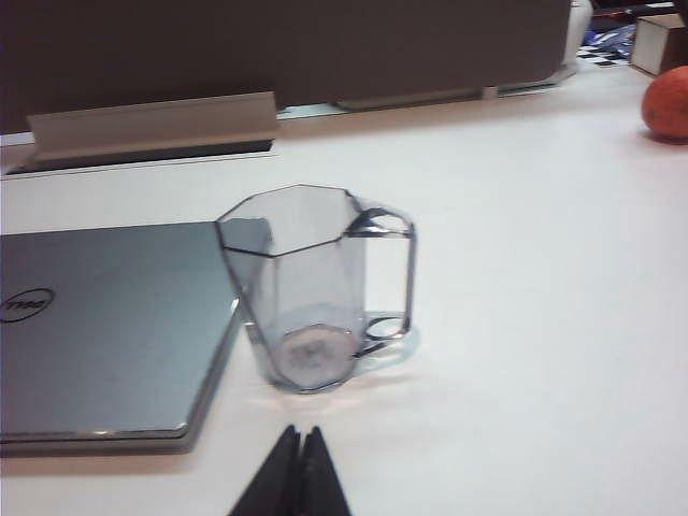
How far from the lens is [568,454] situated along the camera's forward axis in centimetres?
24.1

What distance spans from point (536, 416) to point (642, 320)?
111 mm

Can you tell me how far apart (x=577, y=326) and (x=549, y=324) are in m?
0.017

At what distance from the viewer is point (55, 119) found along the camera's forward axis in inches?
28.50

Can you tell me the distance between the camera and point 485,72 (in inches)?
27.96

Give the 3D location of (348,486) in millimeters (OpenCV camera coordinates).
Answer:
(-1, 112, 239)

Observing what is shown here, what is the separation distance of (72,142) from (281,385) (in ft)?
2.075

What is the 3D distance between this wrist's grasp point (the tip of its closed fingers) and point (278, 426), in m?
0.189

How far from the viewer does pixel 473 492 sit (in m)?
0.230

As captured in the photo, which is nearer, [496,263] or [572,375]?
[572,375]

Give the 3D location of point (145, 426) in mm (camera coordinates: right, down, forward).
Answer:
(-109, 90, 262)

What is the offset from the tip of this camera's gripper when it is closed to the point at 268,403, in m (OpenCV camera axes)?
(-0.039, 0.049, 0.191)

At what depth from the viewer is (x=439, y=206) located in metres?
0.471

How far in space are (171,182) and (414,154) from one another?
0.297m

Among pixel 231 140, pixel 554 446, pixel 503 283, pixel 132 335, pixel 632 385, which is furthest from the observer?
pixel 231 140

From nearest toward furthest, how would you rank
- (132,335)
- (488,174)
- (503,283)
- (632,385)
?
(632,385) < (132,335) < (503,283) < (488,174)

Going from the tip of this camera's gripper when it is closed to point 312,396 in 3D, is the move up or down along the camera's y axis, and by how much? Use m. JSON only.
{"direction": "down", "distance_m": 0.045}

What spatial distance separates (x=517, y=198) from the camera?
470 mm

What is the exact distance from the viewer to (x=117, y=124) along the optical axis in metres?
0.725

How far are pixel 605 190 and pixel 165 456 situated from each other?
43.1 cm

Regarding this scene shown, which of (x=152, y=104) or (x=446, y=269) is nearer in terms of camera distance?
(x=446, y=269)

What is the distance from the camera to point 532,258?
1.261 feet

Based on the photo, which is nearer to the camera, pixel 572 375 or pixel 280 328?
pixel 280 328

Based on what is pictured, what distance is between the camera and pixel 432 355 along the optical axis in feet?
1.007

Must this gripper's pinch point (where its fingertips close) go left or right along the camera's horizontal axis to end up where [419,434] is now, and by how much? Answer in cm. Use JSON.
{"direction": "right", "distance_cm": 4.6}

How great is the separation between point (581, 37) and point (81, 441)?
873 mm

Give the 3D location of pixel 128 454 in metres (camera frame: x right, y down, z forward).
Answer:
(-0.121, 0.108, 0.267)
